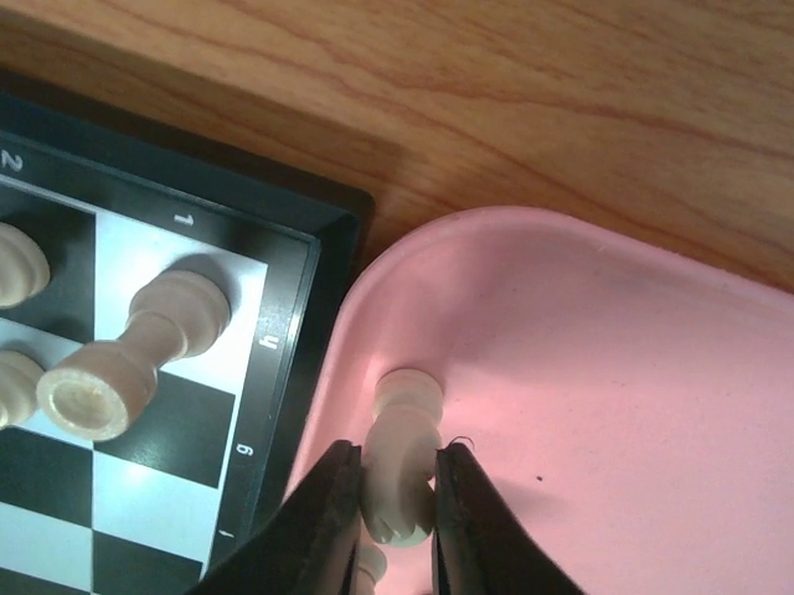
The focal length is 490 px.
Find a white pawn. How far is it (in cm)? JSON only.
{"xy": [97, 391], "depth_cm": 6.6}
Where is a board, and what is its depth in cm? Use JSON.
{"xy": [133, 513], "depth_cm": 12.7}
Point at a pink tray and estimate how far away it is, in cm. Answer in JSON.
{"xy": [613, 371], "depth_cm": 10.7}
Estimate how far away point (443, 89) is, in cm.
8.7
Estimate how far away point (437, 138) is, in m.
0.091
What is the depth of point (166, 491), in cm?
12.2
